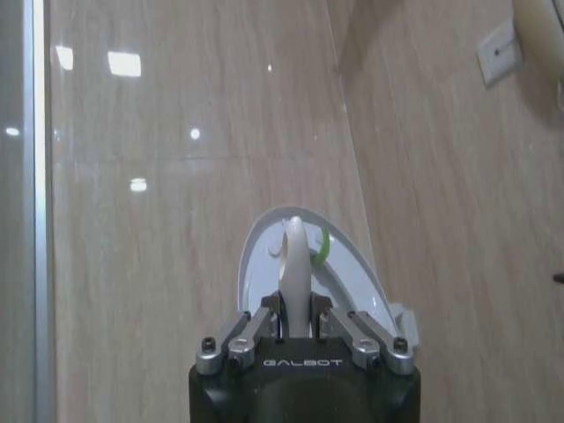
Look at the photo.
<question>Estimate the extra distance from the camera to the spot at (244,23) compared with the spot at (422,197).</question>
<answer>~19.9 centimeters</answer>
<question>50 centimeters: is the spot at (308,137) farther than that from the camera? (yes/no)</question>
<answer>yes</answer>
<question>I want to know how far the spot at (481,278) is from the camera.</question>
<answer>~77.4 centimeters</answer>
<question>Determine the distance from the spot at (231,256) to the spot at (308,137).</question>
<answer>~48.2 centimeters</answer>
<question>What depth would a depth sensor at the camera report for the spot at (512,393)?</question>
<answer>~71.3 centimeters</answer>
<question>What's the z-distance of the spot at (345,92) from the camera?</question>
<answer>~126.7 centimeters</answer>
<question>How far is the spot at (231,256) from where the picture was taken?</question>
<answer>~90.5 centimeters</answer>
